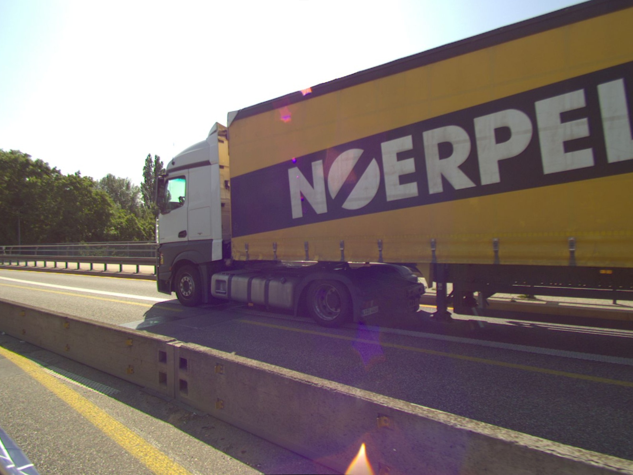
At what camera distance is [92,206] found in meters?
35.2

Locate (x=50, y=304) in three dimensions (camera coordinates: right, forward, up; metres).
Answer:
(-6.13, 8.93, -1.50)

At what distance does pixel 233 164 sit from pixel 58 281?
1077cm

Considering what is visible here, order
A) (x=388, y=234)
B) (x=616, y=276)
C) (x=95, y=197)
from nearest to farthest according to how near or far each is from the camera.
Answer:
(x=616, y=276)
(x=388, y=234)
(x=95, y=197)

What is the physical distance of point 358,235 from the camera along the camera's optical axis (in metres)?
6.04

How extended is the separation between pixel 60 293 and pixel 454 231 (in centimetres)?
1078

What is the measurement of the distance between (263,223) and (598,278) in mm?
4962

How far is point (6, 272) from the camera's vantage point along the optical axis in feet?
64.3

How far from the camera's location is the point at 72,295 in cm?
1031

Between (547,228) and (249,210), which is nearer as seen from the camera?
(547,228)

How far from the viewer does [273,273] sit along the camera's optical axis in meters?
7.29

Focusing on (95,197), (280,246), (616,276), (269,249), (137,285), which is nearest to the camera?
(616,276)

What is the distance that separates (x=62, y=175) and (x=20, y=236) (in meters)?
6.63

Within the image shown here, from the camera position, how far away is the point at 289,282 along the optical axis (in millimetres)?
6905

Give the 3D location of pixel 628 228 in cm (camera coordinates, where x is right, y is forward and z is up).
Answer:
(327, 423, 9)

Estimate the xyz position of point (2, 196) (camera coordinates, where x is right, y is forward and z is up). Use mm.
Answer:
(-28294, 34785, 3563)

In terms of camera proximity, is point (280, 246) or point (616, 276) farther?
point (280, 246)

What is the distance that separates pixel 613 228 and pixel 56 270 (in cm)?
2186

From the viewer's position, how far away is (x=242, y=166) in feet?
24.6

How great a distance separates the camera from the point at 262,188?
23.5ft

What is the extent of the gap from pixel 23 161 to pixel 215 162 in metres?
37.6

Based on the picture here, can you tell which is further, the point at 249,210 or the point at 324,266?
the point at 324,266

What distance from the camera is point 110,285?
1267 cm
